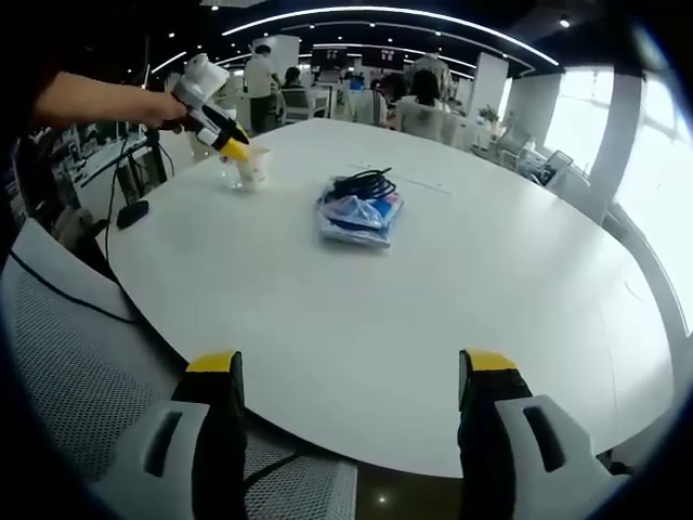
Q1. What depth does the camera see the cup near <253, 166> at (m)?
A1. about 0.385 m

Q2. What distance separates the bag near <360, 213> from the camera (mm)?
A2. about 351 mm

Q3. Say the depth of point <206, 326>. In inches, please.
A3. about 8.5 in

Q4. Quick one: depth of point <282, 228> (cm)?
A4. about 35.8 cm

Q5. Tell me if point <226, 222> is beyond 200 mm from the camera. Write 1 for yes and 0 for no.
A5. 1

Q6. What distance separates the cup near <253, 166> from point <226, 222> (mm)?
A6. about 119 mm

